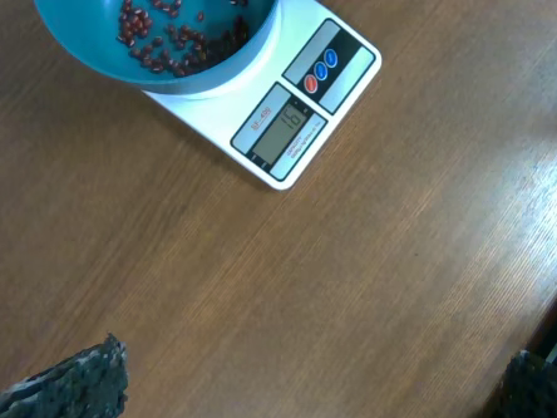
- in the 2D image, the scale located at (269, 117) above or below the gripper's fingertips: above
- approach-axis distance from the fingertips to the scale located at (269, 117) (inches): 11.0
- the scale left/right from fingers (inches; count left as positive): 1.8
